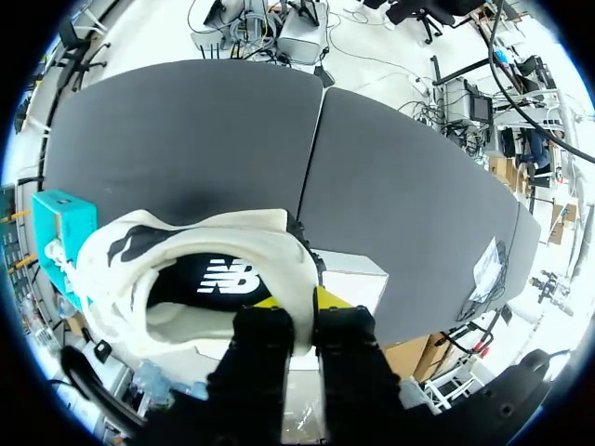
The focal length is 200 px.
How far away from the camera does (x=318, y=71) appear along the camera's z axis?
0.99 metres

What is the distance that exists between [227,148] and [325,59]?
3.906 ft

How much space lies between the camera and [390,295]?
48.4cm

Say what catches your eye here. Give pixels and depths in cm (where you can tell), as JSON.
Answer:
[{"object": "open white shoebox", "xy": [358, 273], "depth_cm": 33.9}, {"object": "shoe", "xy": [187, 269]}]

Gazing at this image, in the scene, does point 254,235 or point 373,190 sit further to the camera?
point 373,190

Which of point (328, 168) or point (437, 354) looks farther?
point (437, 354)

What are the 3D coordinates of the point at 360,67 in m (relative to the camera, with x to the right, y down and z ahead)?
(0.416, -1.080, 1.044)

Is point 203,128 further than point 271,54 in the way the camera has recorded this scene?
No

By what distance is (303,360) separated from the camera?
14.72 inches

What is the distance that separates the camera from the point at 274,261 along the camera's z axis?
10.2 cm

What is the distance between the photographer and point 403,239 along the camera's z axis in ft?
1.49

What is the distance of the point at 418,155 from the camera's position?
0.42 meters

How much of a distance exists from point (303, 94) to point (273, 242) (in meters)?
0.38

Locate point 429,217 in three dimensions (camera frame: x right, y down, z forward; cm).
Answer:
(34.9, -0.2, 45.7)

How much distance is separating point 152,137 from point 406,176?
618mm

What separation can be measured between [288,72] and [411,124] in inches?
12.81

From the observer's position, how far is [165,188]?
1.163 ft

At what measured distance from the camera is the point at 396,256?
18.18 inches
